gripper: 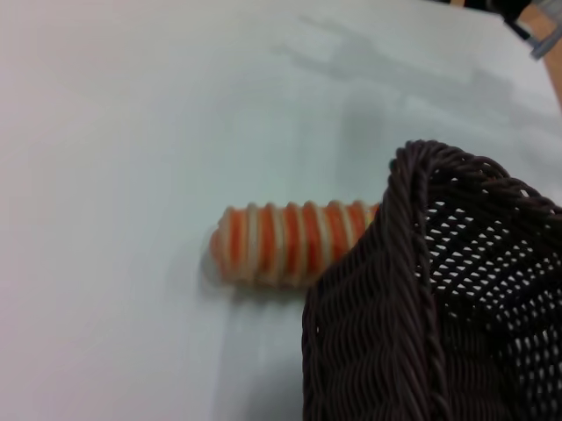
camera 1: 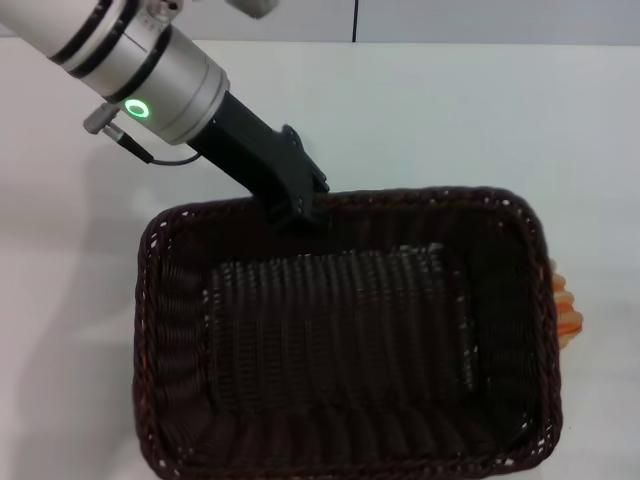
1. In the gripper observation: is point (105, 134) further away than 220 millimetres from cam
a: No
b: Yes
b
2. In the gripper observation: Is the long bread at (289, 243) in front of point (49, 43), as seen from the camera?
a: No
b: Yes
b
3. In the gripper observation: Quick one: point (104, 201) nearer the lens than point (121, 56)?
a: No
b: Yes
b
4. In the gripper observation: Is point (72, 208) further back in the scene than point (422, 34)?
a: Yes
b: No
b
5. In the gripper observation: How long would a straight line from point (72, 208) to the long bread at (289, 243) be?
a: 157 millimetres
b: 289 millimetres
a
